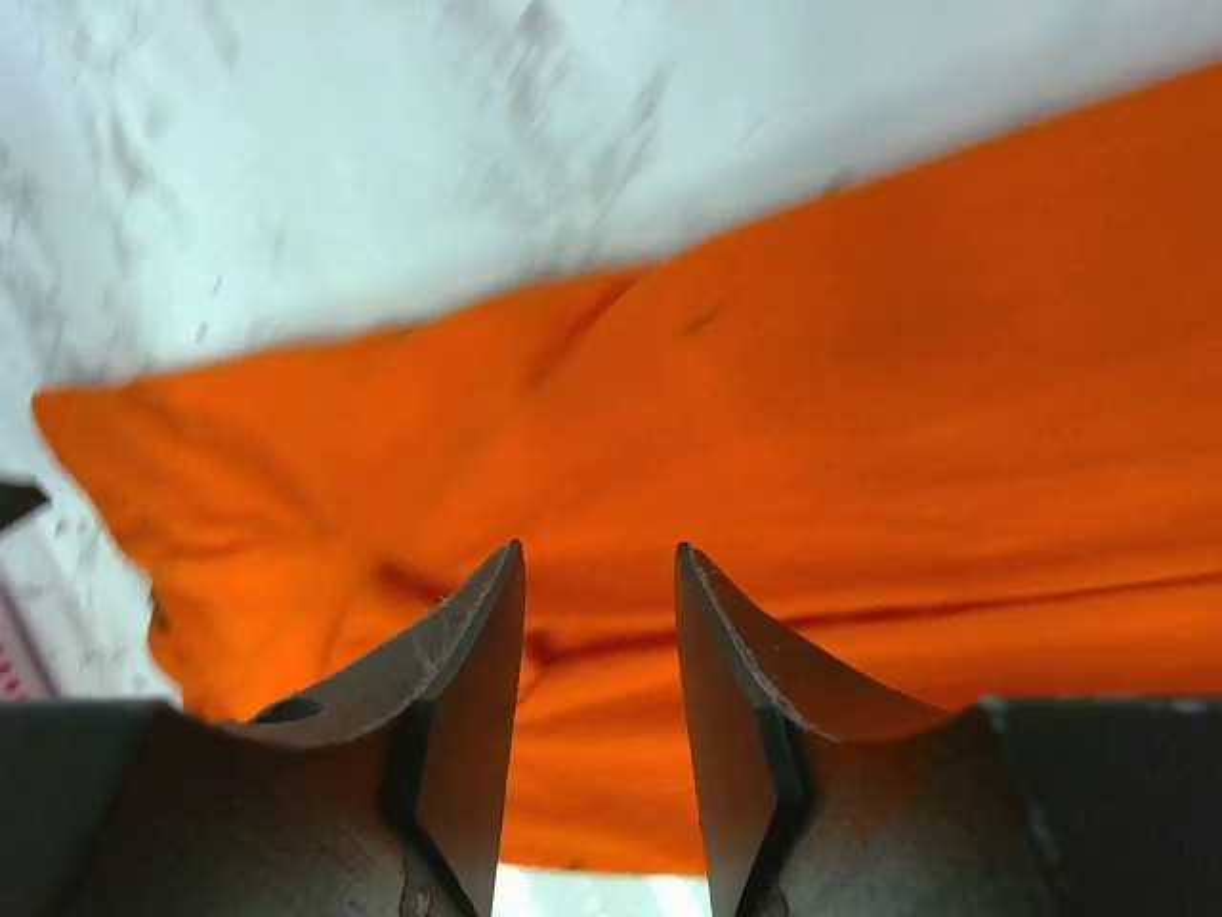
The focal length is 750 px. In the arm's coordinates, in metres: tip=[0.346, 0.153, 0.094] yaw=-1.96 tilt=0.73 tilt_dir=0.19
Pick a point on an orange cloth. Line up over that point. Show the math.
Orange cloth: pixel (923, 400)
Where the gripper would land: (717, 467)
Error right in the picture ≈ 0.053 m
Error up in the picture ≈ 0.024 m
Picture right, in the arm's axes = (cos(yaw), sin(yaw)) = (cos(-1.96), sin(-1.96)) = (-0.379, -0.925)
Picture up, in the arm's axes = (-sin(yaw), cos(yaw)) = (0.925, -0.379)
Move = error right * picture right + error up * picture up = 0.053 * (-0.379, -0.925) + 0.024 * (0.925, -0.379) = (0.002, -0.058) m
Target = tip + move = (0.346, 0.153) + (0.002, -0.058) = (0.348, 0.095) m
Length of the move = sqrt(0.002^2 + (-0.058)^2) = 0.058 m
Lined up before the move (within 0.02 m)? 0.058 >= 0.02, so no
